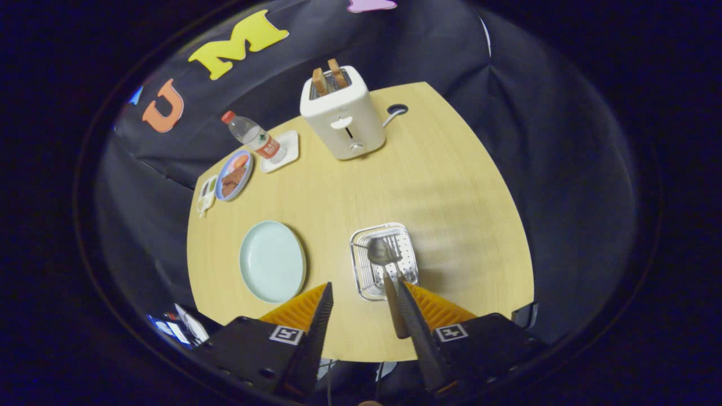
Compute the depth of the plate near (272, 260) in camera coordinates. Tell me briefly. 13.6 inches or so.
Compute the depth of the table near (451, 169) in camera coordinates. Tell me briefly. 12.7 inches or so.
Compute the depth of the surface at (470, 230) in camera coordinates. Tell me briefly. 10.6 inches or so.
